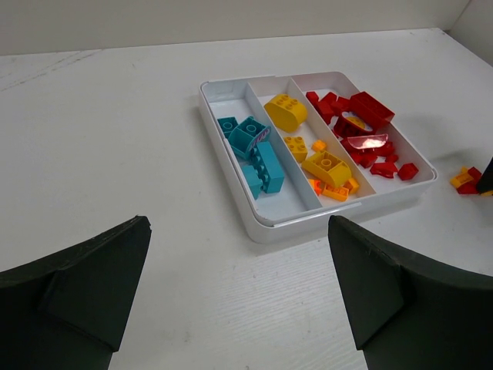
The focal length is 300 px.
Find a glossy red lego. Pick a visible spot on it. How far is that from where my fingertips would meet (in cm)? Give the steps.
Where the fingertips would meet: pixel (236, 222), depth ≈ 14.9 cm
Glossy red lego: pixel (366, 142), depth ≈ 43.7 cm
Forward = object depth − fingertip depth = 43.7 − 14.9 = 28.8 cm
Right of the fingertips ≈ 17.7 cm
Down from the fingertips ≈ -8.5 cm
Straight-line distance = √(forward² + right² + down²) = √(28.8² + 17.7² + (-8.5)²) = 34.9 cm
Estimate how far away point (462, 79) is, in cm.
65.6
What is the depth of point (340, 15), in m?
0.676
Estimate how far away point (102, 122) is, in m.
0.442
